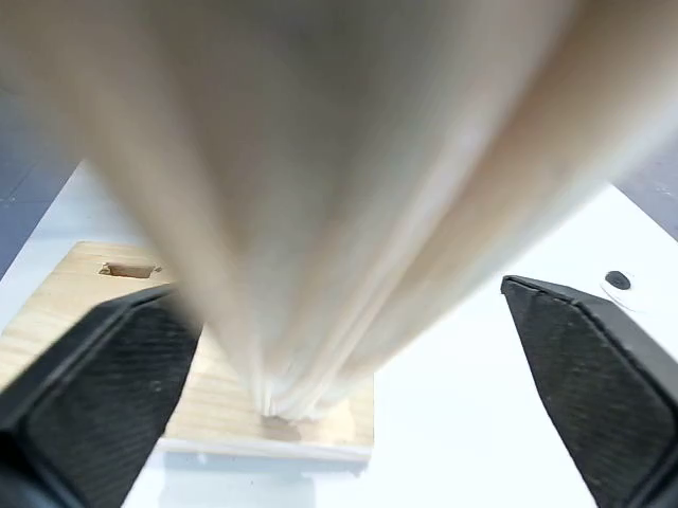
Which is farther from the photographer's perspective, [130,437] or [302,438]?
[302,438]

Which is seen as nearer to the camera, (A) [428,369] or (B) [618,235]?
(A) [428,369]

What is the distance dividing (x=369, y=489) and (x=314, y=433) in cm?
5.3

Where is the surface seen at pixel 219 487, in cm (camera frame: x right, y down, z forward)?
(-7.6, 12.4, 18.3)

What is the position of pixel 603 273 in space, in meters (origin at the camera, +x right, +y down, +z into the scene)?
(0.267, 0.005, 0.345)

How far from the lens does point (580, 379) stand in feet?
0.23

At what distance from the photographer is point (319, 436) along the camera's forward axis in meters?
0.18

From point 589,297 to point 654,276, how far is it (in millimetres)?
392

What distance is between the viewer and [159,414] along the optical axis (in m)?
0.08

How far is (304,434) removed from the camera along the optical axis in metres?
0.18

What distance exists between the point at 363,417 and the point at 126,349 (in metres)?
0.15

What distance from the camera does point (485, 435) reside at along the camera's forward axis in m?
0.22

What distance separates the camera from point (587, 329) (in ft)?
0.22

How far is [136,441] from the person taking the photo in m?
0.07

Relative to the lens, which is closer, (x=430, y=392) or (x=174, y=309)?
(x=174, y=309)

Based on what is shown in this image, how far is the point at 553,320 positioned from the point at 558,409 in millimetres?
20

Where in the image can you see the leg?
(317, 180)

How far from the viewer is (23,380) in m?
0.05
